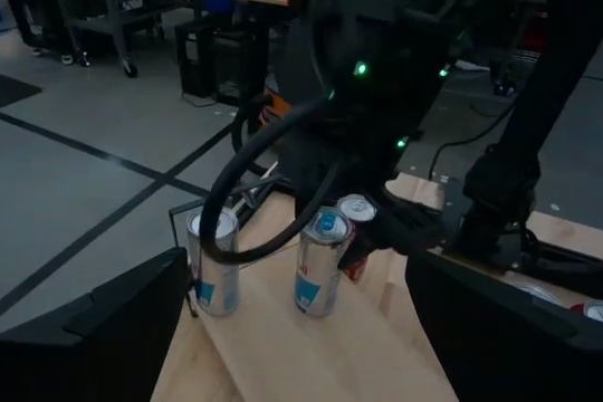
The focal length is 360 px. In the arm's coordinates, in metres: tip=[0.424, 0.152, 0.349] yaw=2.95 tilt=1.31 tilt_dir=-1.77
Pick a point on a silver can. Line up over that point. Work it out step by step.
Silver can: at (326, 232)
Spot straight below the gripper: below the picture
Error right in the picture ≈ 0.053 m
Error up in the picture ≈ 0.203 m
Picture right, in the arm's axes = (cos(yaw), sin(yaw)) = (cos(2.95), sin(2.95)) = (-0.982, 0.190)
Picture up, in the arm's axes = (-sin(yaw), cos(yaw)) = (-0.190, -0.982)
Move = error right × picture right + error up × picture up = 0.053 × (-0.982, 0.190) + 0.203 × (-0.190, -0.982) = (-0.091, -0.189) m
Goal = tip + move = (0.424, 0.152) + (-0.091, -0.189) = (0.333, -0.037) m
Length of the move = √((-0.091)² + (-0.189)²) = 0.210 m
Lined up before the move (within 0.02 m)? 0.210 ≥ 0.02, so no
